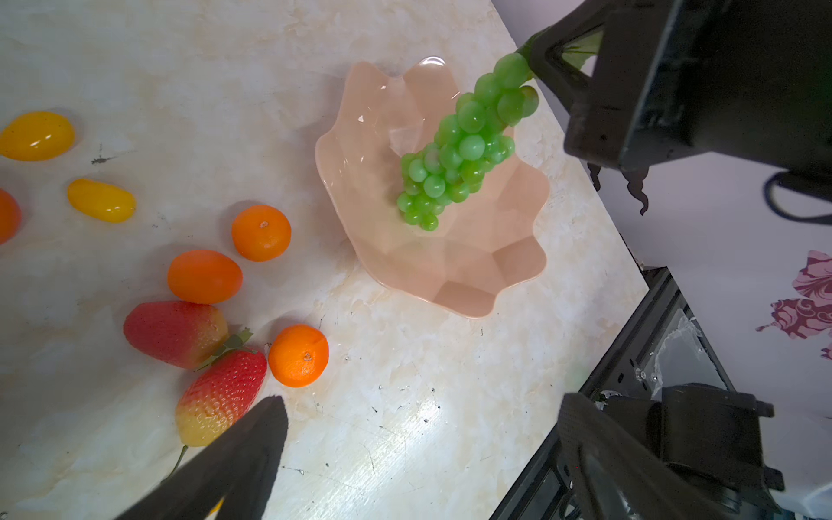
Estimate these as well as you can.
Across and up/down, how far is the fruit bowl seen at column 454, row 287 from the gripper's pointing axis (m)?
To line the gripper up with the fruit bowl seen at column 454, row 287 in its own frame, it should move 0.035 metres right and 0.068 metres down.
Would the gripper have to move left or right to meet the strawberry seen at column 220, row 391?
Confirmed: left.
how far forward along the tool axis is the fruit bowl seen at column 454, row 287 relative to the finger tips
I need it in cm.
17.0 centimetres.
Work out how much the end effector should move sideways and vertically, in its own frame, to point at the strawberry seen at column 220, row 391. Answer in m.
It's 0.129 metres left and 0.075 metres down in the gripper's frame.
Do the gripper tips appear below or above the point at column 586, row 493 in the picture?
In the picture, the gripper tips are above the point at column 586, row 493.
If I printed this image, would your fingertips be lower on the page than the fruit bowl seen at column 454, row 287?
Yes.
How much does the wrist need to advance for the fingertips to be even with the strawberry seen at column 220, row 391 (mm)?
Close to 67 millimetres.
